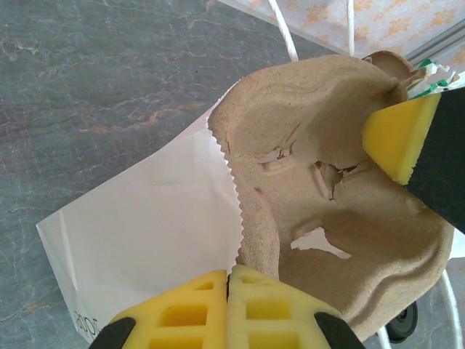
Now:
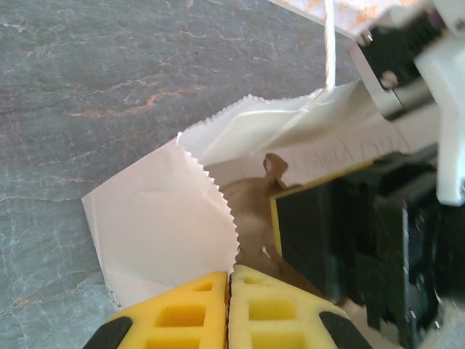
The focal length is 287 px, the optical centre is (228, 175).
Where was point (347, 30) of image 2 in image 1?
[340, 48]
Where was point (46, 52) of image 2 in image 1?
[56, 72]
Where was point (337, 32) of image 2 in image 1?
[331, 49]
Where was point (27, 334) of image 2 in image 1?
[34, 337]
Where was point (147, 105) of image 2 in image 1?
[149, 121]
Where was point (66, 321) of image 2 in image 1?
[71, 325]
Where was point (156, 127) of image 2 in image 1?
[158, 142]
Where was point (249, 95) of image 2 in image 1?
hidden
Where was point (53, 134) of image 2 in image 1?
[62, 149]
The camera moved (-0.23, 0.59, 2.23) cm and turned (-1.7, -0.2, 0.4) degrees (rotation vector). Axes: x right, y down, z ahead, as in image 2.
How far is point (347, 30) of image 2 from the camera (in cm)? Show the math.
Match in image 1: (340, 48)
Lens distortion: small
Without the rotation = (340, 48) rotated by (1.7, 0.2, -0.4) degrees = (342, 37)
Shift in y = 37 - 30 = 7 px, too small to triangulate
Depth ≈ 70.9 cm
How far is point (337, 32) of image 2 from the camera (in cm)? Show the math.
Match in image 1: (331, 49)
Lens distortion: small
Without the rotation = (331, 49) rotated by (1.7, 0.2, -0.4) degrees = (333, 38)
Shift in y = 38 - 32 = 6 px, too small to triangulate
Depth ≈ 66.3 cm
